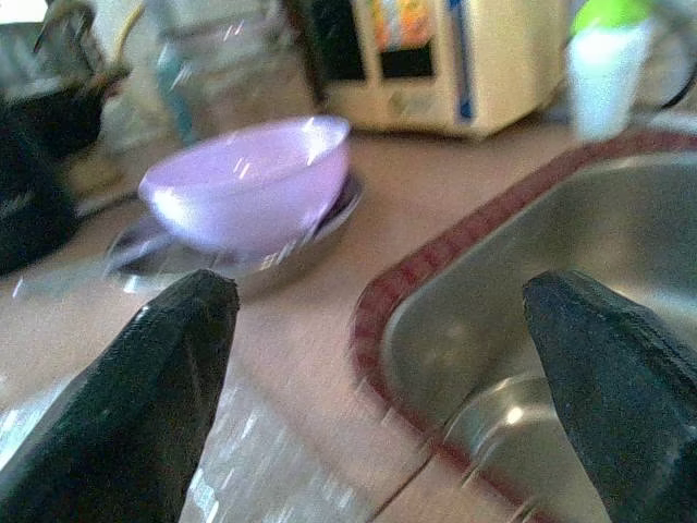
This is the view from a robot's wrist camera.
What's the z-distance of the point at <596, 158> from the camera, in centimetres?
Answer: 35.4 centimetres
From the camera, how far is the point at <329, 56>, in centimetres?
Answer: 48.3 centimetres
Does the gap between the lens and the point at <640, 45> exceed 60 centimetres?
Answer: no
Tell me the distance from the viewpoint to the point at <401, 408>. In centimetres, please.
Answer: 17.9 centimetres
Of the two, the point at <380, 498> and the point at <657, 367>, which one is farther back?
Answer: the point at <380, 498>
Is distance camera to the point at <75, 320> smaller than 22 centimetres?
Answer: no
